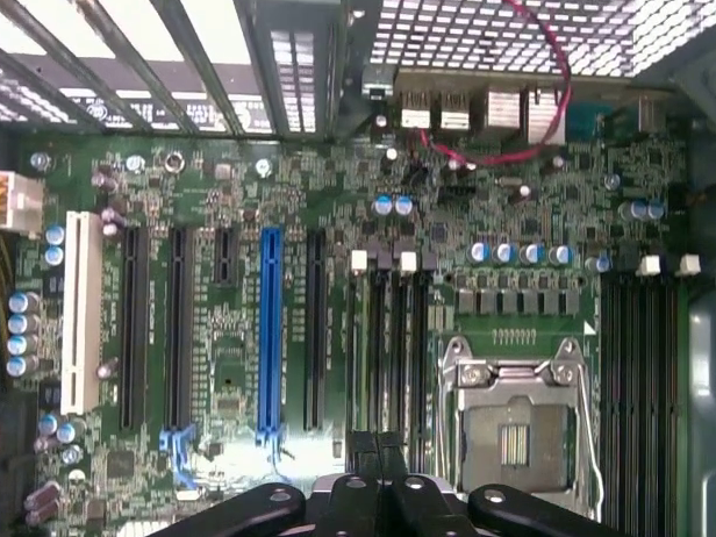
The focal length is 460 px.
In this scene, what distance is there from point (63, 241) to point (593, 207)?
9.86 inches

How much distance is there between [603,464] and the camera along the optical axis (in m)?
0.22

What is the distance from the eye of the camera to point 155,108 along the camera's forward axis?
0.18 meters

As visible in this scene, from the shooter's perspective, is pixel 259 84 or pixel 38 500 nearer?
pixel 259 84

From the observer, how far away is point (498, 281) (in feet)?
0.73

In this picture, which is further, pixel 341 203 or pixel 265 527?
pixel 341 203

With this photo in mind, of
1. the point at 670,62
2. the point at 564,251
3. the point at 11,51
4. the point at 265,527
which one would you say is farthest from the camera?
the point at 564,251

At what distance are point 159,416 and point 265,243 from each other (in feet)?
0.31

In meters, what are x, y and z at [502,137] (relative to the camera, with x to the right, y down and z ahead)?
(0.067, -0.060, 0.212)

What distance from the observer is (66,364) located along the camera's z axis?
19.1 centimetres

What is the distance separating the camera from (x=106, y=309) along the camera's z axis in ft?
0.68

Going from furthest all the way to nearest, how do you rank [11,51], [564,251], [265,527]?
[564,251]
[11,51]
[265,527]

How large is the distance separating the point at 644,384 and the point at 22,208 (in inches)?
11.67

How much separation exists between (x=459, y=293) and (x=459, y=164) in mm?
60

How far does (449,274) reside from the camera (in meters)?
0.22

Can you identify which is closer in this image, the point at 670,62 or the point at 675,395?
the point at 670,62

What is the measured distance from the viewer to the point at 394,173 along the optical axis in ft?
0.72

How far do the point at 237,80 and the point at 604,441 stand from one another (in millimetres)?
230

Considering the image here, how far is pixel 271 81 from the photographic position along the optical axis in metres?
0.15

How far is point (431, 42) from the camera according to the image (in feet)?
0.55

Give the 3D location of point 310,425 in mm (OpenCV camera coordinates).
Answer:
(-22, 73, 211)

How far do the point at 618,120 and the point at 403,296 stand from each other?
13.3 centimetres

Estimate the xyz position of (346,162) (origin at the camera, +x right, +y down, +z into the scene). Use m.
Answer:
(-0.005, -0.051, 0.220)
